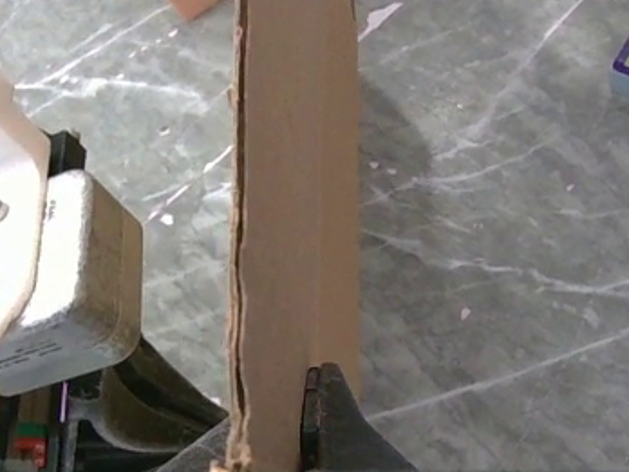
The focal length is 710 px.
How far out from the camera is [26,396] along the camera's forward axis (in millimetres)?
185

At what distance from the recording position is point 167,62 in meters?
0.45

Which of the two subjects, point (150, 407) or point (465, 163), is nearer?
point (150, 407)

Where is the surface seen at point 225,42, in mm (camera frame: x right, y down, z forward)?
(-53, -115, 436)

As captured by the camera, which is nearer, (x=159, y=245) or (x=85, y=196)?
(x=85, y=196)

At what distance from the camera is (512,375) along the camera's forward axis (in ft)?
0.99

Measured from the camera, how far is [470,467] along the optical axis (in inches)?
11.60

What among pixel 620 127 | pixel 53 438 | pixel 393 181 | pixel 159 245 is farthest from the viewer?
pixel 159 245

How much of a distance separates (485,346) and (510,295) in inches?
1.02

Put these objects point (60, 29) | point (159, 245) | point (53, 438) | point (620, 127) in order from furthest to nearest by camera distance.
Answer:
point (60, 29) > point (159, 245) > point (620, 127) > point (53, 438)

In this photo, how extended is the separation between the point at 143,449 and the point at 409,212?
179mm

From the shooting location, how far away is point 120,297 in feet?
0.53

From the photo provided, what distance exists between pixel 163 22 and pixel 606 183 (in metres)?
0.29

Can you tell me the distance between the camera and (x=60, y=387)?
19.2cm

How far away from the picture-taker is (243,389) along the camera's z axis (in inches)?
3.57

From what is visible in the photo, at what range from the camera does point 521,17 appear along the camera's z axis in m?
0.37

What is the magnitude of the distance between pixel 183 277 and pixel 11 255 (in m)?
0.23

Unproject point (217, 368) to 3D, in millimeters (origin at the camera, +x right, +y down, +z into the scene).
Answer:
(-49, 67, 356)

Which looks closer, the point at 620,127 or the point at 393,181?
the point at 620,127

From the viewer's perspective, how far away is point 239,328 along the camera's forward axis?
0.303ft

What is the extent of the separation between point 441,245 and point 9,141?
0.22 meters

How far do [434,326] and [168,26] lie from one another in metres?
0.26

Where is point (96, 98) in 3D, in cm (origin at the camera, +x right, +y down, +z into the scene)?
(-13.8, -8.6, 46.0)
